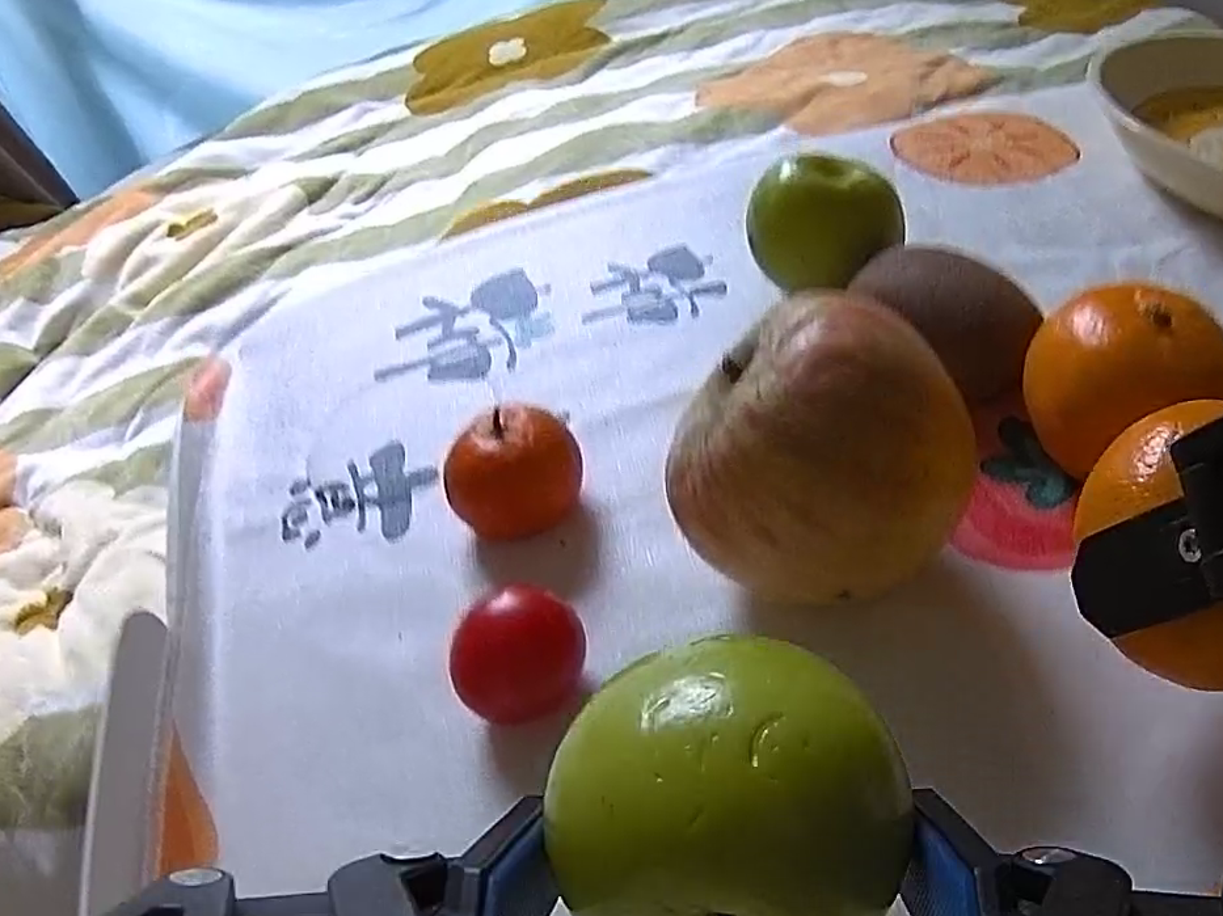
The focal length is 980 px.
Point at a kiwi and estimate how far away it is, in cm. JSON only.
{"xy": [961, 303], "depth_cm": 26.9}
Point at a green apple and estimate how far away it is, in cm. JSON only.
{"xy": [729, 806], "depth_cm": 11.5}
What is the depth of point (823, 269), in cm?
30.3
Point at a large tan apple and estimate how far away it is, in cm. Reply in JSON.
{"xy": [823, 451], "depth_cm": 19.5}
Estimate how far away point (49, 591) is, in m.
0.607
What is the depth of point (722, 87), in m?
0.910
